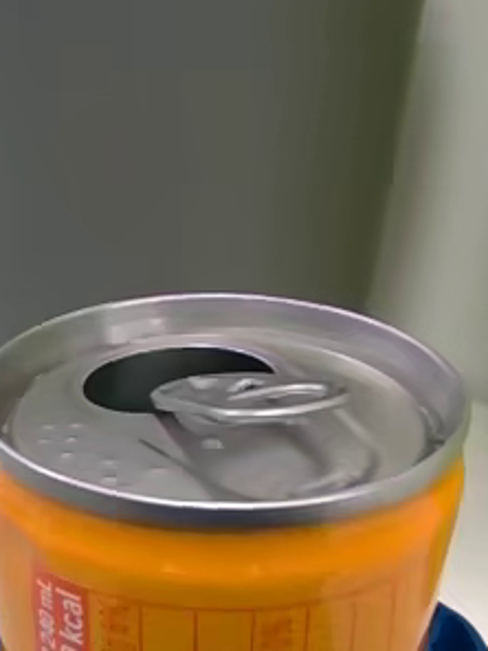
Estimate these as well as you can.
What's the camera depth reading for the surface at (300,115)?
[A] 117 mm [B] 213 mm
[B] 213 mm

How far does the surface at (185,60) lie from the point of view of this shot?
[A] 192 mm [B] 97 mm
[A] 192 mm

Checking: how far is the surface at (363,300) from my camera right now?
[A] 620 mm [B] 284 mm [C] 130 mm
[B] 284 mm

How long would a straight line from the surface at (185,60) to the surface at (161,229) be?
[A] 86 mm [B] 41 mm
[B] 41 mm

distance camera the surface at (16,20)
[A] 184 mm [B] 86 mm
[A] 184 mm

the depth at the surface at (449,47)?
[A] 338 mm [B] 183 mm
[A] 338 mm

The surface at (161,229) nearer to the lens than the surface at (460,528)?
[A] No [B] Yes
[B] Yes

